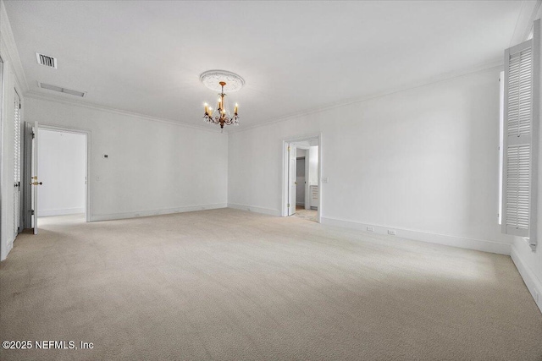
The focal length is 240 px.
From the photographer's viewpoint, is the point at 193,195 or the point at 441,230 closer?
the point at 441,230

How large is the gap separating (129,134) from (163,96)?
2202mm

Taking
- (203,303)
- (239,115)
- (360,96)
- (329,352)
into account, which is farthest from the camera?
(239,115)

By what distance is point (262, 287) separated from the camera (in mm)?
2643

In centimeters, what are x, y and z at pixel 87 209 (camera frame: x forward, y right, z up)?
(614, -472, -74)

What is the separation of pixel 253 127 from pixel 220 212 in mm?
3113

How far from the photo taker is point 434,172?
446cm

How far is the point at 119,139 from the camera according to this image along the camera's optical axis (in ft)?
21.9

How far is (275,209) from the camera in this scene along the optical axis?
755 centimetres

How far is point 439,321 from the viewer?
6.63 feet

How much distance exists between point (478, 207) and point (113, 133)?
8408 mm

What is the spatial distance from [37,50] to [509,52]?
6.34 metres

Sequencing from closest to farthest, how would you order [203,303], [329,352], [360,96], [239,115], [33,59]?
[329,352]
[203,303]
[33,59]
[360,96]
[239,115]

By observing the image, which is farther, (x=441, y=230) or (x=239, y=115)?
(x=239, y=115)

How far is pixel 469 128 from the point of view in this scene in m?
4.08

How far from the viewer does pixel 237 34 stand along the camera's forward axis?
10.1 ft

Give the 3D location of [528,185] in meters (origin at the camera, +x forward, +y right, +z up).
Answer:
(2.62, 2.82, -0.06)

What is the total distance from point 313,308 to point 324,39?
10.6 ft

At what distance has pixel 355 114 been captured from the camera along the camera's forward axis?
562 cm

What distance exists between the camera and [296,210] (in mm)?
8922

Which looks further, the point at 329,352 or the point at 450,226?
the point at 450,226

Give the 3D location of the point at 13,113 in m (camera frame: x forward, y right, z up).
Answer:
(3.95, -4.26, 1.11)

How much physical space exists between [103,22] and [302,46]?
8.26 feet
